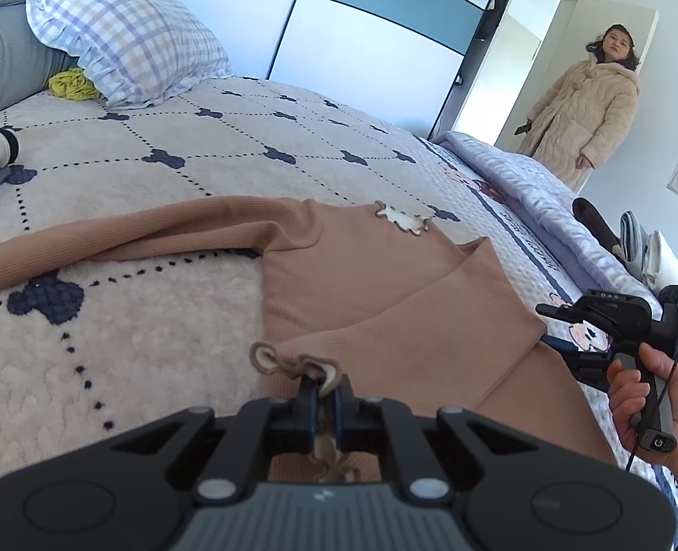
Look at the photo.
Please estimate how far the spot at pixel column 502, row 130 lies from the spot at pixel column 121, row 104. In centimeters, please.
~278.0 cm

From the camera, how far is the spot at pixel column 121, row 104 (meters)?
~0.542 m

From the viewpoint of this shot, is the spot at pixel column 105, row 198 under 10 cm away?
No

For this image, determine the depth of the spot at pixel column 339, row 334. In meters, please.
~0.247 m

